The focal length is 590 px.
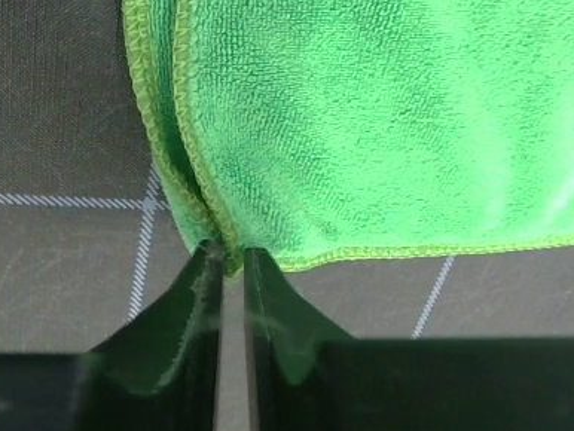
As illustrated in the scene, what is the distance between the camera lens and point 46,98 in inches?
5.23

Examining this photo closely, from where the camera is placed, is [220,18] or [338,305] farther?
[338,305]

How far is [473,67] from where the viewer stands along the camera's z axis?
0.518ft

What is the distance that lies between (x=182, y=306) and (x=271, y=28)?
2.84 inches

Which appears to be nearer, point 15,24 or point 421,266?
point 15,24

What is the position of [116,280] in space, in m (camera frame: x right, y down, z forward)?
(-0.049, 0.019, 0.167)

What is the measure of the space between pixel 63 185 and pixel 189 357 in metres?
0.09

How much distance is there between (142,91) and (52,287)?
6.5 cm

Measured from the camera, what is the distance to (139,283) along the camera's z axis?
17.0 centimetres

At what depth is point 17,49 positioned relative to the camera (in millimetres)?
125

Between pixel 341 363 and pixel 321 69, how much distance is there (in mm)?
121

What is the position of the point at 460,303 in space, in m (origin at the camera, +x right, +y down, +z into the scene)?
(0.063, 0.032, 0.219)

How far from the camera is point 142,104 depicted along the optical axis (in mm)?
136

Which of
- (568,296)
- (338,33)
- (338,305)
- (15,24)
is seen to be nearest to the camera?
(15,24)

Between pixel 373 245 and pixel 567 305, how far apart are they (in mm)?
104

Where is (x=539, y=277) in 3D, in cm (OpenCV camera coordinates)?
(9.3, 2.3, 22.4)

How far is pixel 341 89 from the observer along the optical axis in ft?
0.50

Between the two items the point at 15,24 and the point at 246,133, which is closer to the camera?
the point at 15,24

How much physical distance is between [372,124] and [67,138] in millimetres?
80

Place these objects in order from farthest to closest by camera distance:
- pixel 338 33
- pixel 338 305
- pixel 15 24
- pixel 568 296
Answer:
pixel 568 296 → pixel 338 305 → pixel 338 33 → pixel 15 24

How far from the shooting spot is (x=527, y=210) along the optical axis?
194 millimetres

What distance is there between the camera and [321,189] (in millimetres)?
167

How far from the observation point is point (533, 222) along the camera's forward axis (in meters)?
0.20
